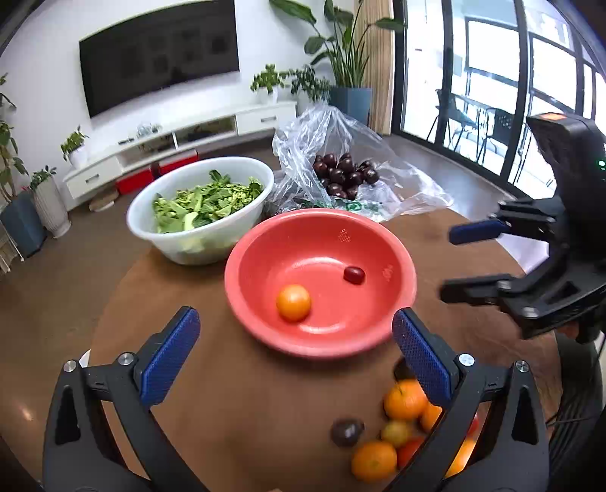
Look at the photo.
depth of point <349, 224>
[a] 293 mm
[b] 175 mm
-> a
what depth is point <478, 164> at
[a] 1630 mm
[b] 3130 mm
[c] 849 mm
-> a
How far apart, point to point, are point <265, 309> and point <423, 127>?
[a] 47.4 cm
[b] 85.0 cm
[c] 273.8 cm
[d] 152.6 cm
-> c
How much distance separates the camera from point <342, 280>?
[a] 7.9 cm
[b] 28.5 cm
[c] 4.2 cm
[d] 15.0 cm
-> b
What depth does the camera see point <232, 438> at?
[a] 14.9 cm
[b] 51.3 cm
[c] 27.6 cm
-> a
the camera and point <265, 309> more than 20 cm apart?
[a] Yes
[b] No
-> a
